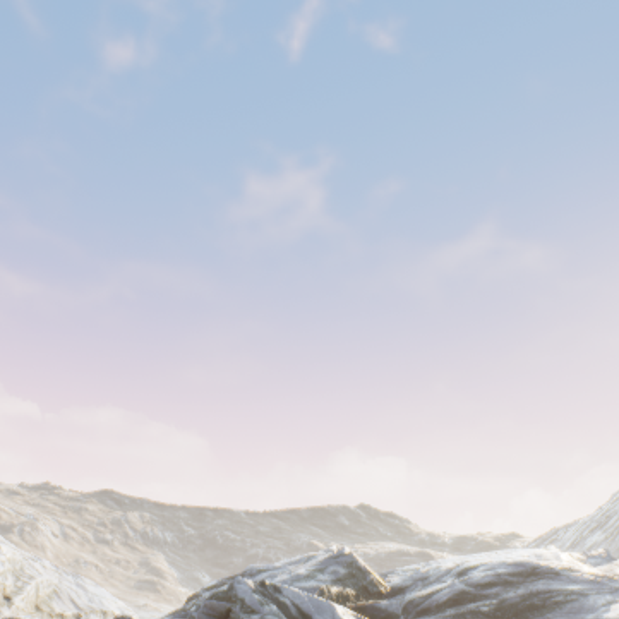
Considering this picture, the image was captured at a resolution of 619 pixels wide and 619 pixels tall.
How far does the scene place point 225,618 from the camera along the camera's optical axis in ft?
68.9

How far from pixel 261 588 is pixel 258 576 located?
7.37 metres

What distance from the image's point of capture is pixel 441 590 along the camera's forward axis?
26.7 m

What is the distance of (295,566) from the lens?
29.0 meters

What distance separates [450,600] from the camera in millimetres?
25678

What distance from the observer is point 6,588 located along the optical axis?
66.8 feet

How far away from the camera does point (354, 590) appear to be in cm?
2730

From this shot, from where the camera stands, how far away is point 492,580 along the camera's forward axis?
26.7 metres

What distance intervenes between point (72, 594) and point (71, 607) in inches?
69.8

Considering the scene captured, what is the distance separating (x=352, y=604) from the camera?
85.9ft

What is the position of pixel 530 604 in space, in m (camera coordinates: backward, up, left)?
(-25.12, -13.76, -10.04)

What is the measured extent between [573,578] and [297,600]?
47.4 feet

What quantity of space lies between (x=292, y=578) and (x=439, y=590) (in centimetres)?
739

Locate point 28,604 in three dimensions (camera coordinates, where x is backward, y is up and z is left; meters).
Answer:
(-21.00, -12.10, 11.45)

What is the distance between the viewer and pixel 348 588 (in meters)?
27.0

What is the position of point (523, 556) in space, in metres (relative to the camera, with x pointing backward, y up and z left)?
(-30.00, -13.76, -11.57)
